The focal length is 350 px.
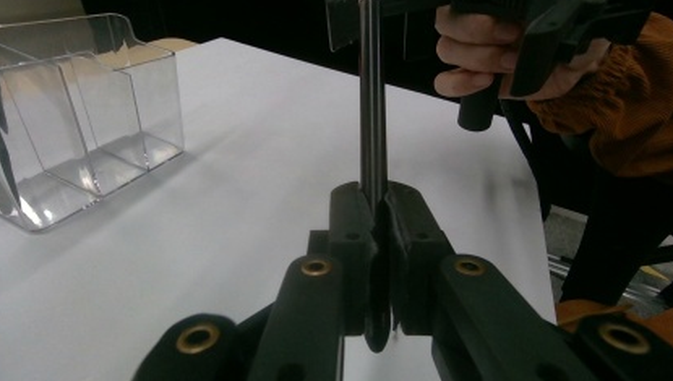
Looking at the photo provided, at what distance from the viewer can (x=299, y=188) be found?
0.294 meters

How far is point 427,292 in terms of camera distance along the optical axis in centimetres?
7.8

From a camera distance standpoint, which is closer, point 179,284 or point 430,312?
point 430,312

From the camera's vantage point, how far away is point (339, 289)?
0.066 m

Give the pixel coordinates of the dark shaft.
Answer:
(368,109)

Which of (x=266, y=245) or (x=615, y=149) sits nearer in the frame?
(x=266, y=245)

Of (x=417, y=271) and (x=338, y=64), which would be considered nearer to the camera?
(x=417, y=271)

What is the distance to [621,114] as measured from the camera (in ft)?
0.872

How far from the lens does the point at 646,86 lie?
0.823ft

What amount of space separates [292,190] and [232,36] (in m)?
1.056

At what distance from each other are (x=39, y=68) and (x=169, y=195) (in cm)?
10.9

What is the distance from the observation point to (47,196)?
21.2 centimetres

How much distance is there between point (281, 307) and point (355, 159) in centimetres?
29.2

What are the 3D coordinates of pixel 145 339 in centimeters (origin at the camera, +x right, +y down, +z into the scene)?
(-9.6, 7.5, 17.7)

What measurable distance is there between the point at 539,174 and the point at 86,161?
1.368 ft

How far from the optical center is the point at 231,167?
304 millimetres

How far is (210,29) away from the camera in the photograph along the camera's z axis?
1.198 metres

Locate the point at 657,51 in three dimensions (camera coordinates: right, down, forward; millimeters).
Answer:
(226, -98, 244)
